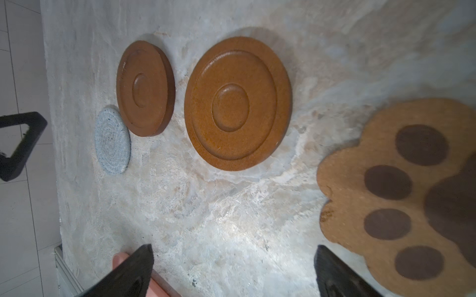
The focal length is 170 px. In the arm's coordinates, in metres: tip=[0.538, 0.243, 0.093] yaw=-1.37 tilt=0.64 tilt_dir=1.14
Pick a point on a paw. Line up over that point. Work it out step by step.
Paw: at (401, 190)
Spot straight below the gripper: (268, 208)
Offset right in the image ≈ 0.087 m
Offset up in the image ≈ 0.032 m
Image right, in the arm's axes = (cos(yaw), sin(yaw)) = (cos(-1.37), sin(-1.37)) = (0.199, -0.980)
Image up, in the arm's axes = (-sin(yaw), cos(yaw)) = (0.980, 0.199)
Move = offset right * image right + offset up * image up = 0.087 * (0.199, -0.980) + 0.032 * (0.980, 0.199) = (0.049, -0.079) m
Goal = tip + move = (0.538, 0.243) + (0.049, -0.079) = (0.587, 0.164) m
Length of the move = sqrt(0.049^2 + (-0.079)^2) = 0.093 m
Lined up to begin with (within 0.02 m)? 0.093 >= 0.02, so no
